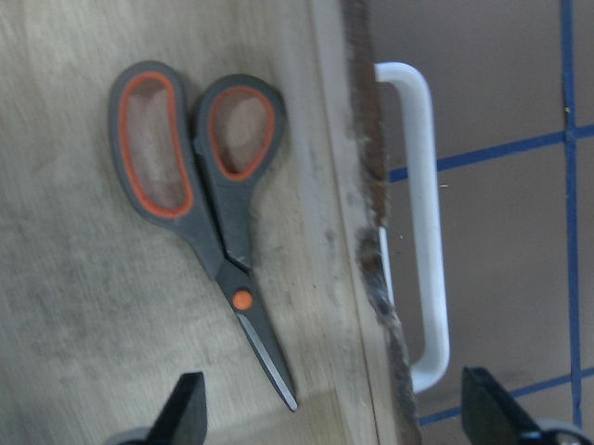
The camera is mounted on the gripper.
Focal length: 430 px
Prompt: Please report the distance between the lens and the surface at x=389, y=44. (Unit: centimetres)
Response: Close to 31.4 cm.

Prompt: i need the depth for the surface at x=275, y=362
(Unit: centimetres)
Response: Maybe 23.3 cm.

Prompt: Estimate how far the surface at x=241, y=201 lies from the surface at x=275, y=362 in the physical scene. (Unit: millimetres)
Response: About 91 mm, straight-line.

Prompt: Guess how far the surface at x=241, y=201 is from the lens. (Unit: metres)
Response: Depth: 0.206 m.

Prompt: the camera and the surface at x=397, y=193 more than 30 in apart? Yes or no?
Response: no

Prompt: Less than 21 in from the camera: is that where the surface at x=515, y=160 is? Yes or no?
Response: yes

